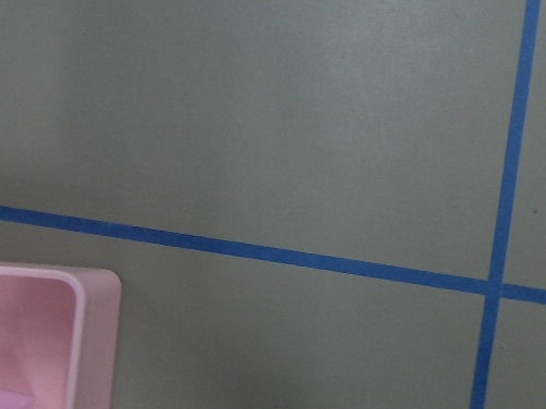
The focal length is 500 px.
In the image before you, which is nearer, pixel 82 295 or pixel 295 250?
pixel 82 295

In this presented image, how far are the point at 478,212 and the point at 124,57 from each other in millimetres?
274

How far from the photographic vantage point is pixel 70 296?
13.60 inches

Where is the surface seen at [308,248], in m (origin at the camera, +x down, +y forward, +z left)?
(0.031, 0.353, -0.025)

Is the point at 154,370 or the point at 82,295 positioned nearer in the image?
the point at 82,295

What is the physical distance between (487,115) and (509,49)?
51mm

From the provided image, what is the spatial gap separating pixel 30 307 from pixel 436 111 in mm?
316

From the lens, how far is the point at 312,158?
355 millimetres

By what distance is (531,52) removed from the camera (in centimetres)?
36.2

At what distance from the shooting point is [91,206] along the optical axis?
1.150ft

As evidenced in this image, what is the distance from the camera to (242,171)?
354mm

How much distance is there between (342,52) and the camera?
35.8 cm

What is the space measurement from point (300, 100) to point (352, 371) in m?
0.192

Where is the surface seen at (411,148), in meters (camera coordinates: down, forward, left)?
(-0.040, 0.357, -0.098)

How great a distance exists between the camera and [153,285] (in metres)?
0.350

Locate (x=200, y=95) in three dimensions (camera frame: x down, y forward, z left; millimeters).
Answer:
(-78, 355, 52)

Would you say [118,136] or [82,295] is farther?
[118,136]

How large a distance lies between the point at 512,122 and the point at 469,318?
0.141 metres

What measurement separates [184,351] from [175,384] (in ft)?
0.075

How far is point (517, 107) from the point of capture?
360 millimetres

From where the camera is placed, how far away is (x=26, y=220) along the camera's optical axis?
0.349 metres
